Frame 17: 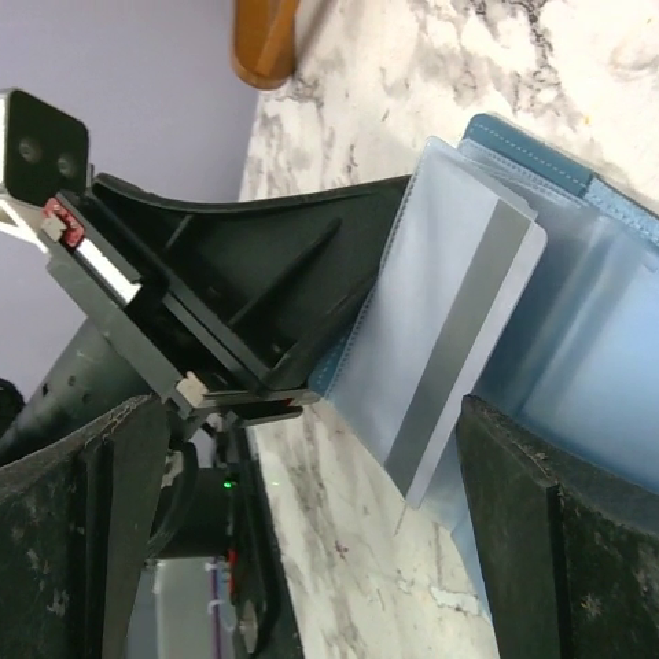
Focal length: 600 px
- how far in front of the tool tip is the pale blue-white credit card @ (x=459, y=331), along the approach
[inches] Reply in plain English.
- The approach-axis offset between the TCP and the pale blue-white credit card @ (x=459, y=331) is 0.5 inches.
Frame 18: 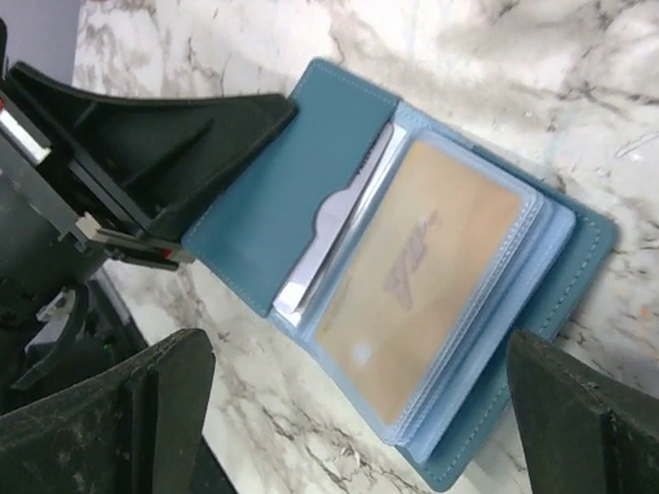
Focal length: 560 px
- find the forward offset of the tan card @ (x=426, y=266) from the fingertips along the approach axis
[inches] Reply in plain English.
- The remaining forward travel before the fingers are even with the tan card @ (x=426, y=266) is 1.6 inches.
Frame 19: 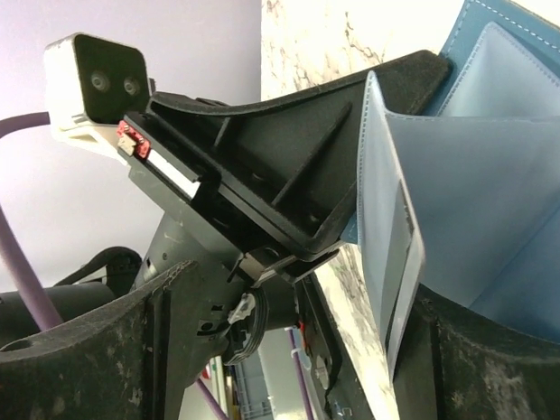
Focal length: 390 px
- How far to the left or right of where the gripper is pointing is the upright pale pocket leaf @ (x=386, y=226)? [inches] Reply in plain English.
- Compared with the fingertips, the upright pale pocket leaf @ (x=386, y=226) sits off to the side by 1.0 inches to the right.
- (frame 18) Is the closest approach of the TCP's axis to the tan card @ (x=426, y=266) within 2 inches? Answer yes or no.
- yes
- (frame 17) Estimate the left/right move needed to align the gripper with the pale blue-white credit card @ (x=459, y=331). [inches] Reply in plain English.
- The sideways correction needed to align the end effector with the pale blue-white credit card @ (x=459, y=331) is 1.5 inches to the right.
